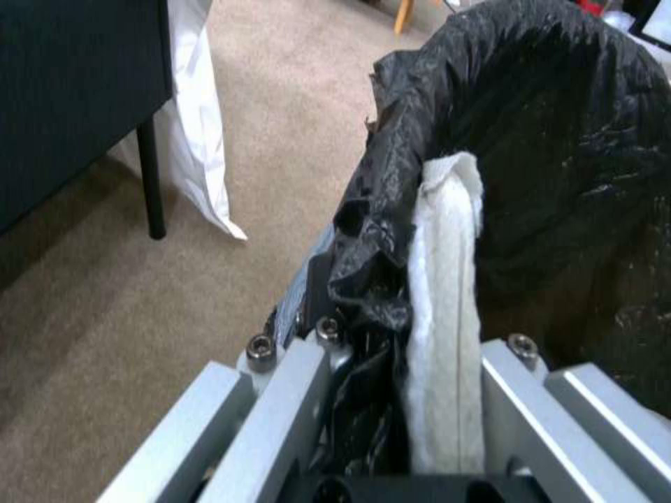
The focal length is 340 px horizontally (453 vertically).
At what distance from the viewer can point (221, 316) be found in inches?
20.97

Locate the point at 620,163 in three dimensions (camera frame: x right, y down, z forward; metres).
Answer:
(0.138, -0.032, 0.165)

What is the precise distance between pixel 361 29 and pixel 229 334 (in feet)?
4.114

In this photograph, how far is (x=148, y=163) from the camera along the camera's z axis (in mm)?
511

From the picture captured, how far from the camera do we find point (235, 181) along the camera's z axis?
28.22 inches

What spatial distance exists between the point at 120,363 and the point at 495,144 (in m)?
0.491

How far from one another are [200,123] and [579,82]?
496 millimetres

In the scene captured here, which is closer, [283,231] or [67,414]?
[67,414]

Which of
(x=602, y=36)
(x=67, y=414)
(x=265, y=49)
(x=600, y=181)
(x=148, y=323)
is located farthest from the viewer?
(x=265, y=49)

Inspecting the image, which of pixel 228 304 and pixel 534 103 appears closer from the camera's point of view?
pixel 534 103

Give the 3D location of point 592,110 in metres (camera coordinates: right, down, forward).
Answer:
(0.117, -0.048, 0.156)

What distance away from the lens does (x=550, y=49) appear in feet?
0.455

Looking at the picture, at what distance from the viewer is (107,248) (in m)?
0.551

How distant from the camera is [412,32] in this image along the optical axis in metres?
1.601

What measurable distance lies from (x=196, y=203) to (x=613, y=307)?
604 mm

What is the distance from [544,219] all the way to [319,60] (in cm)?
108.9

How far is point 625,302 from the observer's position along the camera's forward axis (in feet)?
0.630

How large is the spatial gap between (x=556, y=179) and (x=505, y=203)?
0.083 feet

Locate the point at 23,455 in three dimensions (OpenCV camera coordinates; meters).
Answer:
(-0.345, 0.169, 0.377)

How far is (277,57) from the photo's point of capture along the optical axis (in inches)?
43.02

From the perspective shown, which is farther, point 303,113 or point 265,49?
point 265,49

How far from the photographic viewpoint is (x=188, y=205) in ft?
2.119

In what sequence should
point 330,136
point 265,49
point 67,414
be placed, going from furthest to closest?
point 265,49
point 330,136
point 67,414
